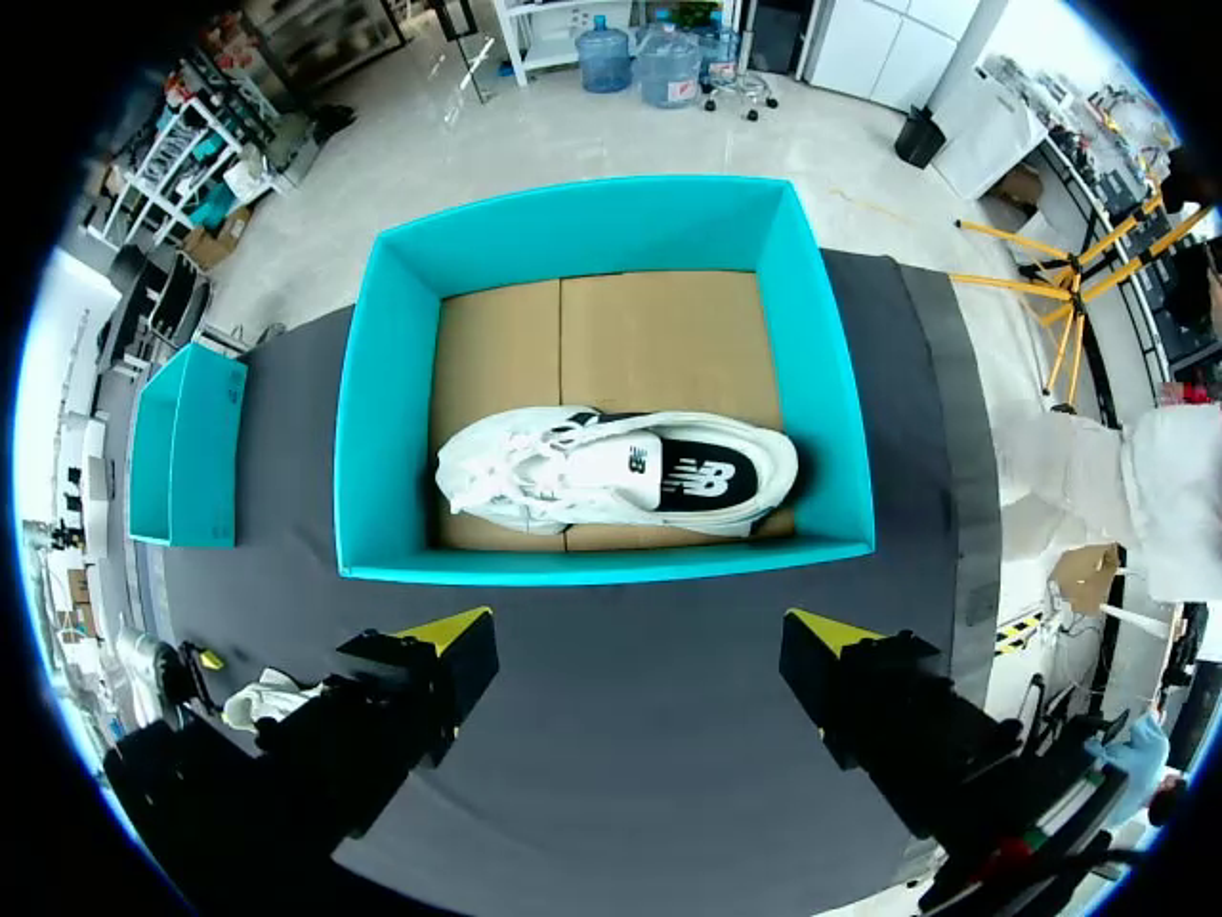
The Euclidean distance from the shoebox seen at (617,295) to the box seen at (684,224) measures 10.5 cm.
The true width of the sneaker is 7.3 cm.
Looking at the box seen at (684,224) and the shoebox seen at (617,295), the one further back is the shoebox.
